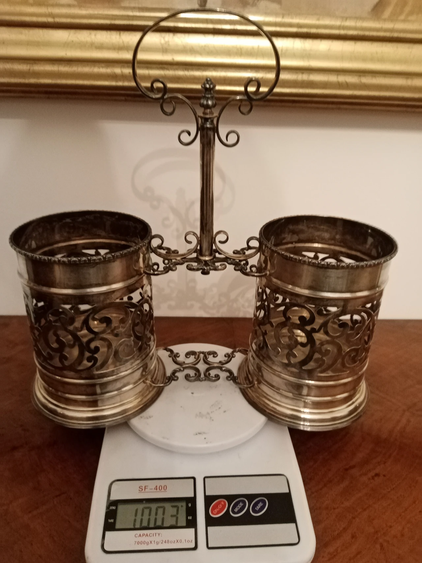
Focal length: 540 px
Question: Which one is closer up, the central silver column at (206, 169) or the scrollwork ornament at (207, 371)? Return JSON.
Answer: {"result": "central silver column"}

Question: Ranking point (408, 414) and the cylindrical silver basket at (89, 316) by distance from the camera, which comes out farther? Return JSON.
Answer: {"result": "point (408, 414)"}

Question: How far from the camera would you say the ornate silver stand is? Report lengths in cm. Return JSON.
Answer: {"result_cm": 45.4}

Question: the camera and the pierced filigree panel at (92, 334) more than 20 cm apart? Return JSON.
Answer: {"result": true}

Question: Point (176, 332) — depth? Report lengths in cm. Return JSON.
Answer: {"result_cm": 68.1}

Question: What depth does the camera see point (25, 192) at? Report lengths in cm. Return JSON.
Answer: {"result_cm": 64.6}

Question: Say the depth of point (3, 191). Report lengths in cm. Return JSON.
Answer: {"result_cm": 64.5}

